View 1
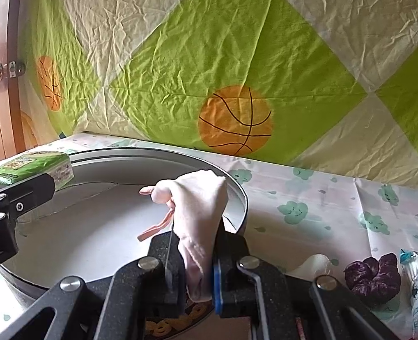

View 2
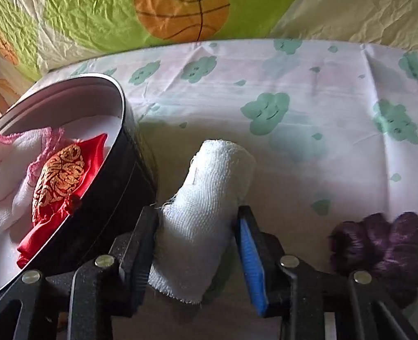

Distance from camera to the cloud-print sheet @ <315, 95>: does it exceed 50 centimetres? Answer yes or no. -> no
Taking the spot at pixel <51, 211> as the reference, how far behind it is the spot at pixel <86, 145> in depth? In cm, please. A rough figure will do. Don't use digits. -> four centimetres
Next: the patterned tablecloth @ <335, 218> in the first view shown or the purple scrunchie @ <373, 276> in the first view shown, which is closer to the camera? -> the purple scrunchie
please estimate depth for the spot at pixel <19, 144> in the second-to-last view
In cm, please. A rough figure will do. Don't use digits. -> sixty-nine centimetres
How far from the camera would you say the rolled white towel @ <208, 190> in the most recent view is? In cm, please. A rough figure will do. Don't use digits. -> eleven centimetres
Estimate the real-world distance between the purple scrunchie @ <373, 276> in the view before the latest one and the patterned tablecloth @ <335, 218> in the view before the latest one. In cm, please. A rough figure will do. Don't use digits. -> fourteen centimetres
